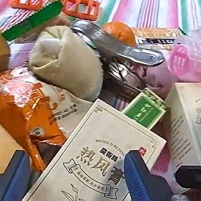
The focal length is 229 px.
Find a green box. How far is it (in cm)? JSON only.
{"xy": [145, 108], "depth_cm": 21.1}
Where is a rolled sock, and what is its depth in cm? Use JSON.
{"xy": [66, 60], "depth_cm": 18.3}
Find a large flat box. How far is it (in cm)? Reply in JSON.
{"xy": [93, 181], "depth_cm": 13.2}
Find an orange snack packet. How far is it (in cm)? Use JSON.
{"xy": [21, 103], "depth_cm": 17.0}
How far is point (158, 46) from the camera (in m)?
0.28
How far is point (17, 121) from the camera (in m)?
0.17
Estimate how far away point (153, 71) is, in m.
0.24
